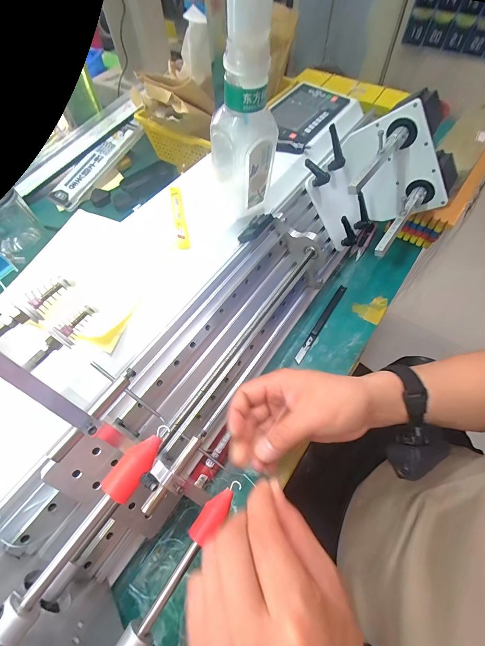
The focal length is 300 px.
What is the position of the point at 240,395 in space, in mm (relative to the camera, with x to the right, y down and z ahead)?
(-2, 72, 290)

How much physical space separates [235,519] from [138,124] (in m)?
0.716

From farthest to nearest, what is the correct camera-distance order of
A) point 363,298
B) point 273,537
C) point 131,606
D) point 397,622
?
point 363,298 > point 131,606 > point 397,622 > point 273,537

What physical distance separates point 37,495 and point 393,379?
0.333 metres

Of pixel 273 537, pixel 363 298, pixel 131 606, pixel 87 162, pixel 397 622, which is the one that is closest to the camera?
pixel 273 537

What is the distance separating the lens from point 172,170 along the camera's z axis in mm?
623

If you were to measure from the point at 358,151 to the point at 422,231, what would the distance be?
181 millimetres

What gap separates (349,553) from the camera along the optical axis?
13.69 inches

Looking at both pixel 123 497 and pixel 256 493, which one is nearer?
pixel 123 497

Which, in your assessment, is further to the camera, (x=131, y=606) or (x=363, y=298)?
(x=363, y=298)

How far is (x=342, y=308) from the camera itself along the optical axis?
1.488 feet

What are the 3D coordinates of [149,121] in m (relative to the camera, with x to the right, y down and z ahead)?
(-0.182, -0.392, 0.576)

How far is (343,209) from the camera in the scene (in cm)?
45.1

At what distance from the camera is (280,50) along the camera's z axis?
0.568 metres

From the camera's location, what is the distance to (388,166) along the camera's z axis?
15.46 inches

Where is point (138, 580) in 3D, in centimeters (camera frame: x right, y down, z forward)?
(-10.5, 26.2, 30.0)

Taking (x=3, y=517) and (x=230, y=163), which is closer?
(x=3, y=517)

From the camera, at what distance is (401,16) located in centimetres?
120.6

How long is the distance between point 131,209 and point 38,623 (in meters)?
0.581

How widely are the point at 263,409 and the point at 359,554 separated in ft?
0.693

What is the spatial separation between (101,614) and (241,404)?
0.643 ft

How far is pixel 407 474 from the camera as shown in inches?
10.93

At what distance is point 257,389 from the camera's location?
11.53 inches
